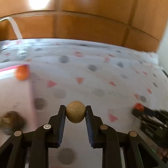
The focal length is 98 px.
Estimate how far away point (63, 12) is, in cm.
34.2
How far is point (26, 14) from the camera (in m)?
0.311
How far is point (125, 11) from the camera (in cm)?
34.7
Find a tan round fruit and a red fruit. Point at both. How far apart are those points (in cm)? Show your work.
Tan round fruit: pixel (75, 114), depth ≈ 10.7 cm
Red fruit: pixel (139, 106), depth ≈ 21.1 cm
Gap across the image ≈ 17.3 cm
Depth gap = 21.1 - 10.7 = 10.4 cm
Straight-line distance = √(gap across the image² + depth gap²) = √(17.3² + 10.4²) = 20.2 cm
